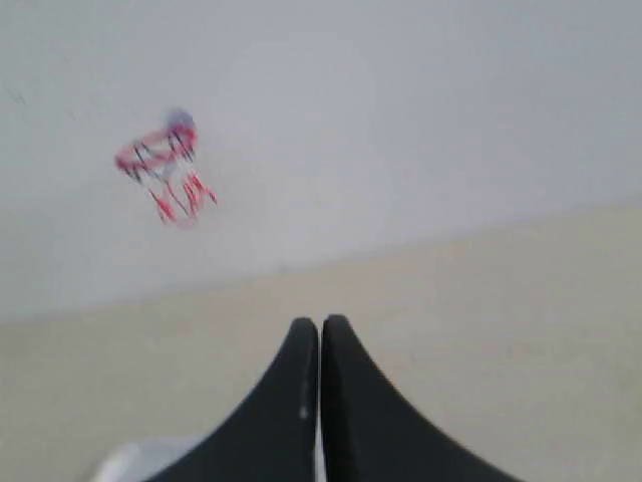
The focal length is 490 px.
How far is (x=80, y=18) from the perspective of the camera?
0.492 m

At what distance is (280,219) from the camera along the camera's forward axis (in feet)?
2.153

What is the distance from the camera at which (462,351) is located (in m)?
0.498

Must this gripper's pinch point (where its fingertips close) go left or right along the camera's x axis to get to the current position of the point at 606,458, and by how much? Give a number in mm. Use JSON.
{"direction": "right", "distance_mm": 201}

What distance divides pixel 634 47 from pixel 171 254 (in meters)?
0.605

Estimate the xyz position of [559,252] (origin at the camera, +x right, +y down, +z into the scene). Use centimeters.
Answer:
(30.5, 4.0, 63.4)

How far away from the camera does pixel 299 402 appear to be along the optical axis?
80 millimetres

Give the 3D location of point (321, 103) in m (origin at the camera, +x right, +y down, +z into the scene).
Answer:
(0.002, -0.131, 0.555)

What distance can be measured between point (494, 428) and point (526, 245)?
0.333m

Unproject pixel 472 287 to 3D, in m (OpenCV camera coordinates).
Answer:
(0.188, 0.082, 0.607)

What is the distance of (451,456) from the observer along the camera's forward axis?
0.065m

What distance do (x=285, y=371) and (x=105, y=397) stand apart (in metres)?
0.593

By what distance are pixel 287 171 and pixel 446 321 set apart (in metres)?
0.259

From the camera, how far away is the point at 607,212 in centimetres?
64.0

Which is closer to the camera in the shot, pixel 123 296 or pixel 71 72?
pixel 71 72

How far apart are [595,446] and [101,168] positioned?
0.578 m

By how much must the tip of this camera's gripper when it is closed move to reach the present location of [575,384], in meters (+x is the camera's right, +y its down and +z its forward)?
(0.215, 0.105, 0.299)

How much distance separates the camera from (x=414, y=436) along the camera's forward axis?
0.232 feet

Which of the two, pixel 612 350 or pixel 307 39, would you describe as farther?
pixel 307 39

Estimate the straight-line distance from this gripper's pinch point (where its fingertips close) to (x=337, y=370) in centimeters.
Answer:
2.9

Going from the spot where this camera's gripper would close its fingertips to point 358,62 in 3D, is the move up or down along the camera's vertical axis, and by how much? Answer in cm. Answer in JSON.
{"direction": "up", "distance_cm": 19.9}

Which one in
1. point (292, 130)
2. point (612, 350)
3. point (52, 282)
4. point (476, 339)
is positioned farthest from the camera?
point (52, 282)

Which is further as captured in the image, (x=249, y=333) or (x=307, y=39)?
(x=249, y=333)

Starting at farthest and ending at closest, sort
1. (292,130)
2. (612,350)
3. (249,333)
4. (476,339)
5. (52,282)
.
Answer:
(52,282) > (249,333) > (292,130) > (476,339) > (612,350)

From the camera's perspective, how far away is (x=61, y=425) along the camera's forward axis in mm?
566

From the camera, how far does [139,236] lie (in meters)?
0.680
